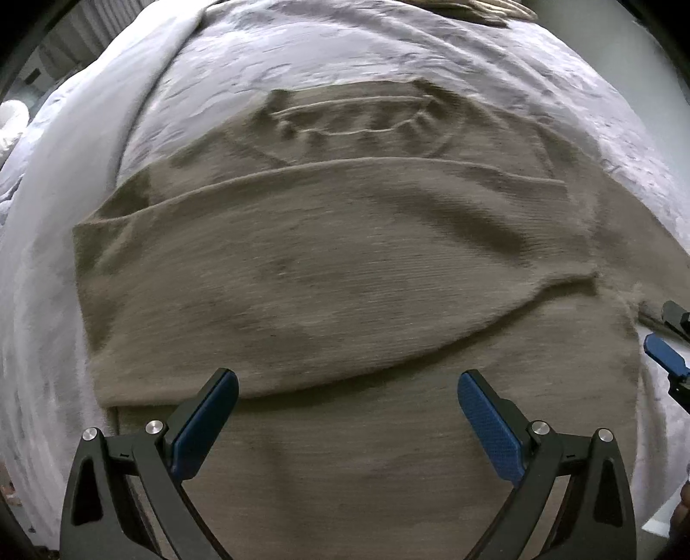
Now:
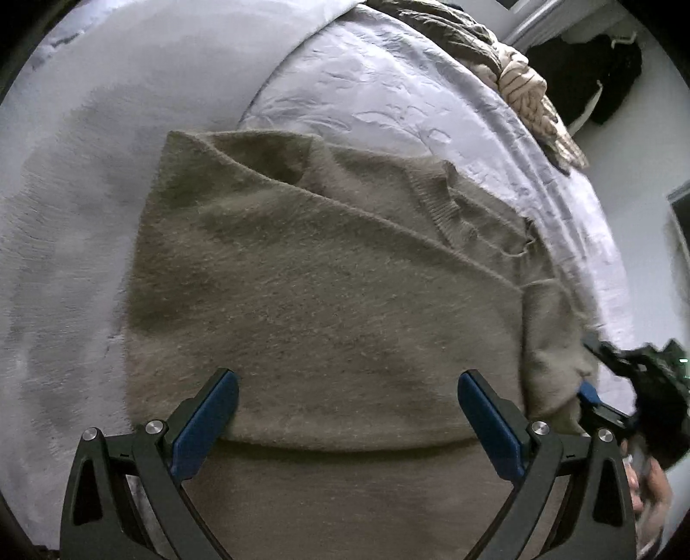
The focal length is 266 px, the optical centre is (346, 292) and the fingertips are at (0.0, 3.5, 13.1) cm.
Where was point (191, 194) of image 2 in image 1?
[92, 257]
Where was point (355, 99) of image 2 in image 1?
[192, 101]
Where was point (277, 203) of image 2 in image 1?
[133, 229]
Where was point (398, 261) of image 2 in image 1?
[223, 213]
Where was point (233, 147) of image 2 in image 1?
[111, 208]
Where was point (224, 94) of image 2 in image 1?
[98, 175]
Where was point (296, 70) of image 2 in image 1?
[148, 113]
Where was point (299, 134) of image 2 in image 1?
[145, 167]
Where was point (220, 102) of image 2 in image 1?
[97, 183]
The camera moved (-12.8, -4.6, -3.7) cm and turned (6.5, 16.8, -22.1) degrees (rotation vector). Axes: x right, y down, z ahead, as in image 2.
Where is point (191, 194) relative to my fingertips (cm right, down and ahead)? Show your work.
Match in image 1: (92, 257)
Lens distortion: too large to triangulate
Depth ≈ 12.4 cm
Right of the camera ≈ -8.8 cm
Down from the camera ≈ -5.6 cm
From the fingertips = (right, down, depth) − fingertips = (-8.8, -5.6, 12.4) − (0.0, 3.5, 13.1) = (-8.8, -9.1, -0.7) cm
Between the fingers? no
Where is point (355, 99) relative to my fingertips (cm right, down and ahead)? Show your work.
Match in image 1: (192, 101)
Lens distortion: too large to triangulate
Depth ≈ 19.1 cm
Right of the camera ≈ 0.8 cm
Down from the camera ≈ -17.2 cm
From the fingertips = (right, down, depth) − fingertips = (0.8, -17.2, 19.1) − (0.0, 3.5, 13.1) = (0.8, -20.7, 6.0) cm
Between the fingers? no
